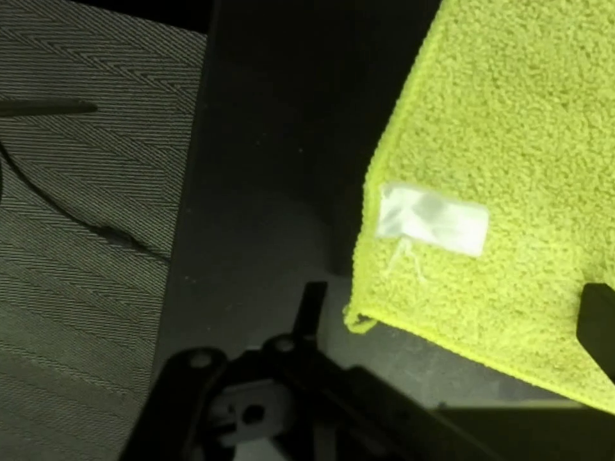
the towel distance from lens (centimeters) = 15.3
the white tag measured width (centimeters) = 1.9
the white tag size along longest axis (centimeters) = 3.8
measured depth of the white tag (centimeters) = 16.4
